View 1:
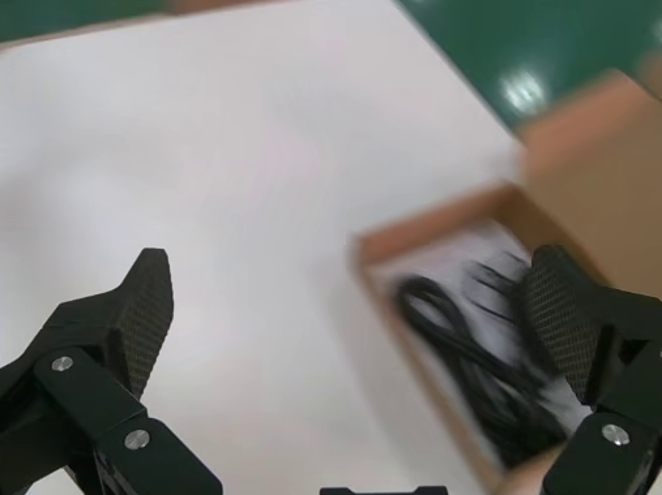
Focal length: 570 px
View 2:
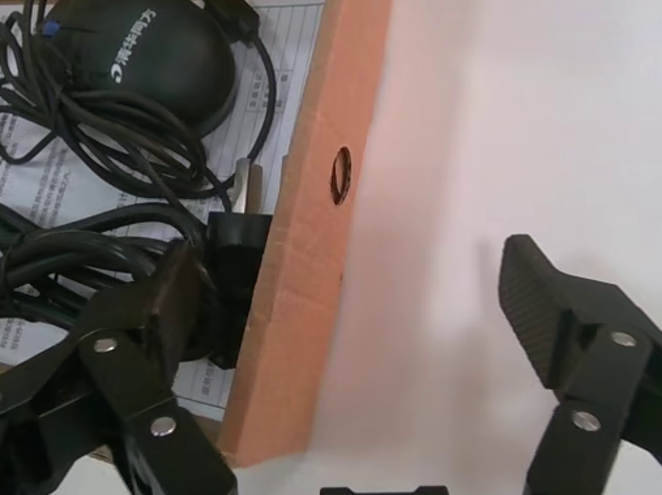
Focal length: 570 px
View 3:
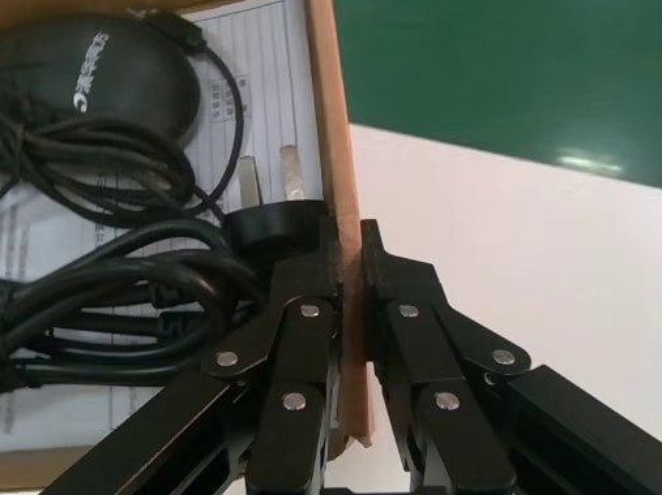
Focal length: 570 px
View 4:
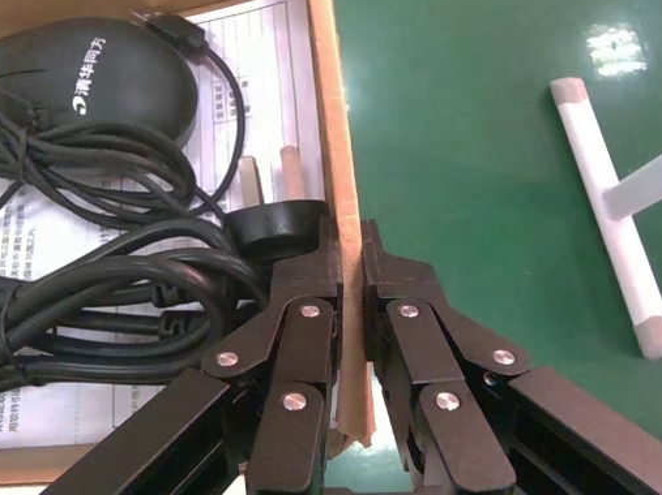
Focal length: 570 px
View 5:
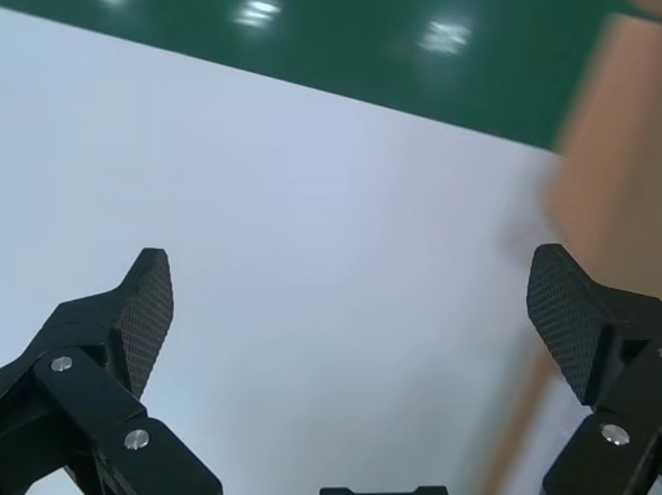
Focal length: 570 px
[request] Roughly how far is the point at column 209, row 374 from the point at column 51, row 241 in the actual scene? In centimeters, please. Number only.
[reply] 20.2
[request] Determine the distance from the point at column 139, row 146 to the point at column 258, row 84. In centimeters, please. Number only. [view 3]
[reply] 5.5
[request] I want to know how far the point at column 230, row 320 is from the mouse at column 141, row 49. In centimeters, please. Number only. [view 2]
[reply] 10.1
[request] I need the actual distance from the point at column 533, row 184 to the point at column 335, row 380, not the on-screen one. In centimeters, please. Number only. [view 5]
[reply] 19.7
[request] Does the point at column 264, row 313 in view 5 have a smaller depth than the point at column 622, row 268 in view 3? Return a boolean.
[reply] false
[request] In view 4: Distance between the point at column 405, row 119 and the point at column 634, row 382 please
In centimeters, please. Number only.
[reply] 50.3
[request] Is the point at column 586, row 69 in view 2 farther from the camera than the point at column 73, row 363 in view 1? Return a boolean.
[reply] true
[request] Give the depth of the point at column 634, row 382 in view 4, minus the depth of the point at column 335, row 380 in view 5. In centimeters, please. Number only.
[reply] 42.7
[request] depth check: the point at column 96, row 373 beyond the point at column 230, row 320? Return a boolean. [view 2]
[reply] false
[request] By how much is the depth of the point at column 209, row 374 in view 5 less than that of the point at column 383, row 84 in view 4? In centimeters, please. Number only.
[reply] 49.5
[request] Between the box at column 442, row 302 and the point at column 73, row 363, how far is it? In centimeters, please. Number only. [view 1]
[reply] 42.8
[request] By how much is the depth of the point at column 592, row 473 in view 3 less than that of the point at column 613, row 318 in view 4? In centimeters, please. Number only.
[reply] 74.7
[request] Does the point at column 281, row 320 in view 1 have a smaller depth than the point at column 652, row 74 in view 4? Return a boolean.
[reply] true
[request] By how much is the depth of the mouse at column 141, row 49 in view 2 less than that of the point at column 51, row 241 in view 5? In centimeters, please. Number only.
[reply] 28.8
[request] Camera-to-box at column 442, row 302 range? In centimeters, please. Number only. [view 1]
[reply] 50.1
